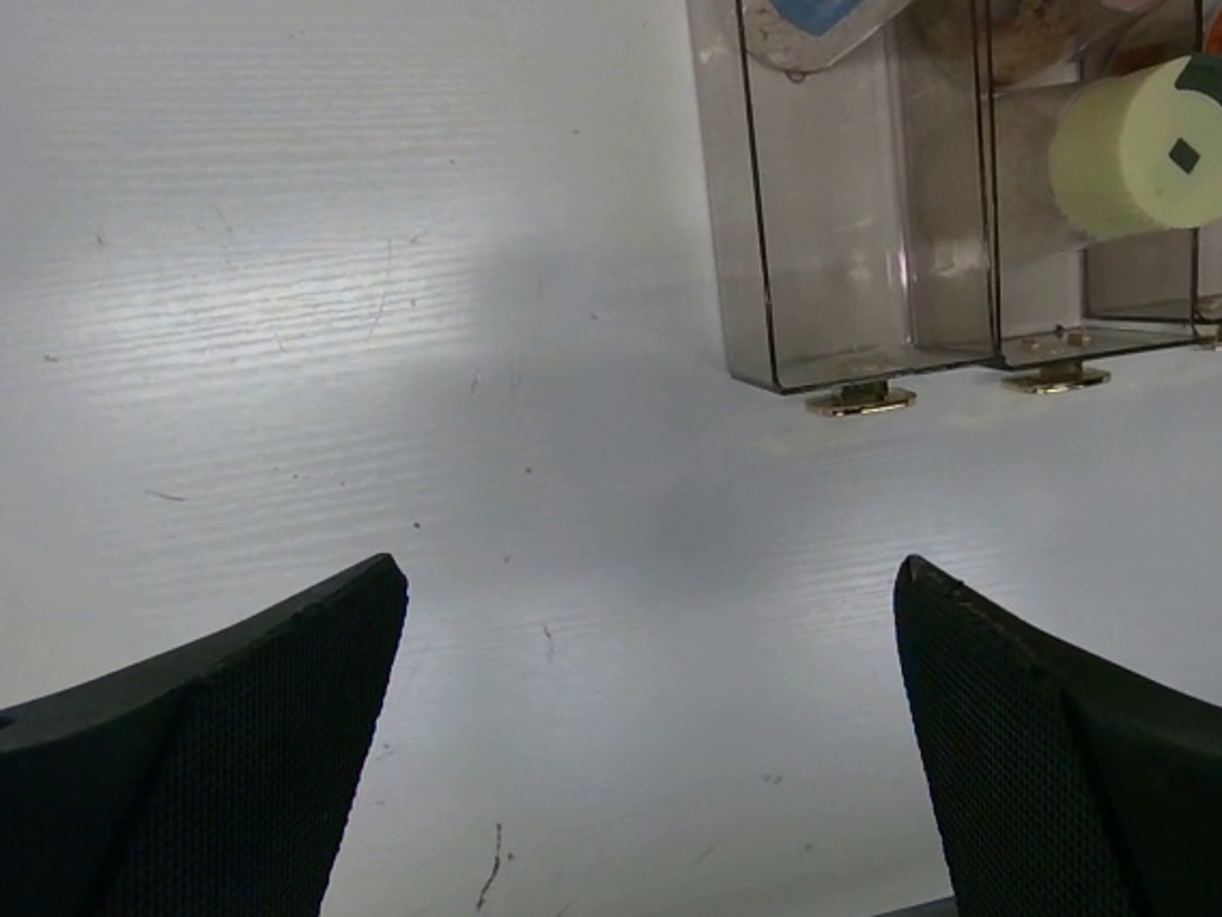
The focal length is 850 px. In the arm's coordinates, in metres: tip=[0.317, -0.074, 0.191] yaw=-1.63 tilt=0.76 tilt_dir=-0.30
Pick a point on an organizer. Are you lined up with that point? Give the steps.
Organizer: pixel (846, 293)
Spot straight below the gripper: (561, 446)
Gap right in the picture ≈ 0.114 m
Gap up in the picture ≈ 0.059 m
Picture right, in the arm's axes = (cos(yaw), sin(yaw)) = (cos(-1.63), sin(-1.63)) = (-0.059, -0.998)
Picture up, in the arm's axes = (-sin(yaw), cos(yaw)) = (0.998, -0.059)
Move = gap right × picture right + gap up × picture up = 0.114 × (-0.059, -0.998) + 0.059 × (0.998, -0.059) = (0.052, -0.117) m
New position = tip + move = (0.317, -0.074) + (0.052, -0.117) = (0.369, -0.191) m
Distance to move = √(0.052² + (-0.117)²) = 0.128 m
Lined up (within 0.02 m)? 0.128 ≥ 0.02, so no
